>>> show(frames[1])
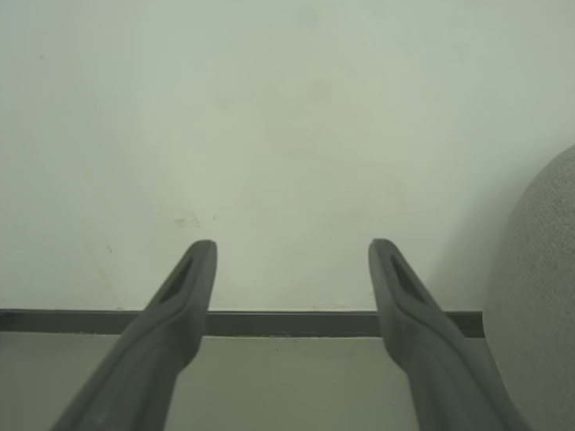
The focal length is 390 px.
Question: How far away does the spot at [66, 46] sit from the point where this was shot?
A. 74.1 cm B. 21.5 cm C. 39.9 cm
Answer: C

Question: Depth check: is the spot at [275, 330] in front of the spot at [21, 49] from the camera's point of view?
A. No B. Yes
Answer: A

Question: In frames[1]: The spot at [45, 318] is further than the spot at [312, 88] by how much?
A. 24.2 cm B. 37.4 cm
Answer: A

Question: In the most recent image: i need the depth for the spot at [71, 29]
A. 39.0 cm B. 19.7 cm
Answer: A

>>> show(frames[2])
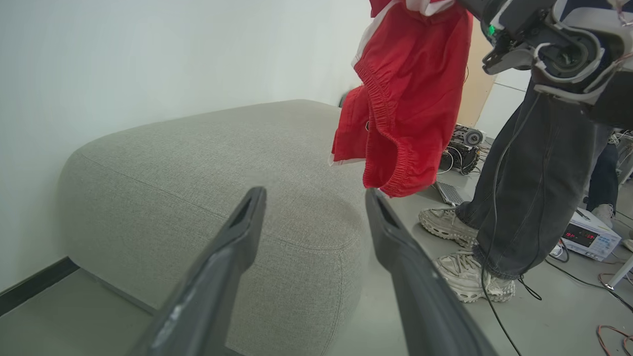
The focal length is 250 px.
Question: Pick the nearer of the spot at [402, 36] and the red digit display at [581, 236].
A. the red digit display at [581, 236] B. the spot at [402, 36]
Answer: B

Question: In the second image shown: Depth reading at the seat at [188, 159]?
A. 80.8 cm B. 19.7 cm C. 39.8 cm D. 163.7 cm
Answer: C

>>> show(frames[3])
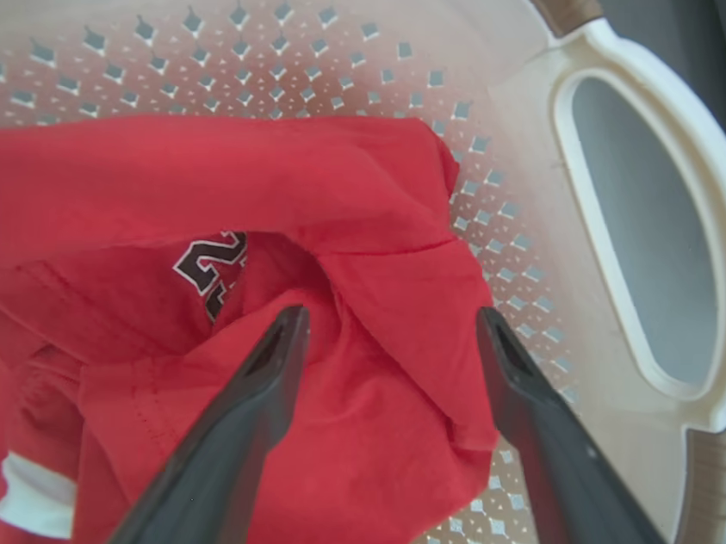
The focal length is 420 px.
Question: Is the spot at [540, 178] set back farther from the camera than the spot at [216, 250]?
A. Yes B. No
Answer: B

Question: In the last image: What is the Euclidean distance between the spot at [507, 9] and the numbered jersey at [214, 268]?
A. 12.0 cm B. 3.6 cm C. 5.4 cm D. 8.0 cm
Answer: A

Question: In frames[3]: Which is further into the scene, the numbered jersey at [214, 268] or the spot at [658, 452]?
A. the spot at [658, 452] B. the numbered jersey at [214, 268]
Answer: B

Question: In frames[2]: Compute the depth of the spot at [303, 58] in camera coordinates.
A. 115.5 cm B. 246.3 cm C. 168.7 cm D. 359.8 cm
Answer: A

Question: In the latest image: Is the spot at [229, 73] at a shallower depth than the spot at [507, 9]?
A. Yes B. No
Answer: B

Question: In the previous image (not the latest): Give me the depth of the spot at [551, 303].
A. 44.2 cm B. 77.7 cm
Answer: B

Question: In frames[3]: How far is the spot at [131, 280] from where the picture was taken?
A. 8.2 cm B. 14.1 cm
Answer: B

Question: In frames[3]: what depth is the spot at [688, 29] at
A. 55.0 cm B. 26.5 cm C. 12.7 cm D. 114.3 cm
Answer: B

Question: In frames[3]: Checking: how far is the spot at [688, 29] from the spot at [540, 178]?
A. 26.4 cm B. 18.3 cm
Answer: A

